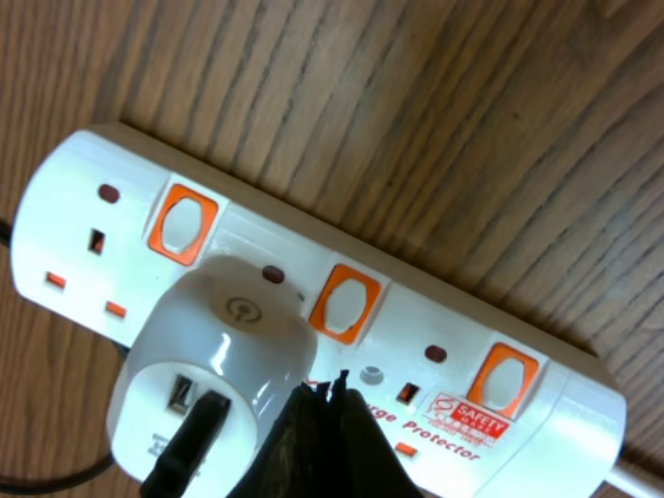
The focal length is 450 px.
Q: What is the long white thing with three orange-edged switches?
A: It's a power strip.
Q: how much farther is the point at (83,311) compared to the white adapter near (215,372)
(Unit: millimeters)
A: Looks like 44 mm.
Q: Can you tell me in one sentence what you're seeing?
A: I see a white power strip with a rounded adapter plugged into it, resting on a wood-grain surface.
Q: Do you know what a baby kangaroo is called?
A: A joey
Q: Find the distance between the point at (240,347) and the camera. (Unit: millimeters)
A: Somewhere near 107 mm.
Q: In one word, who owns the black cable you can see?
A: Unknown
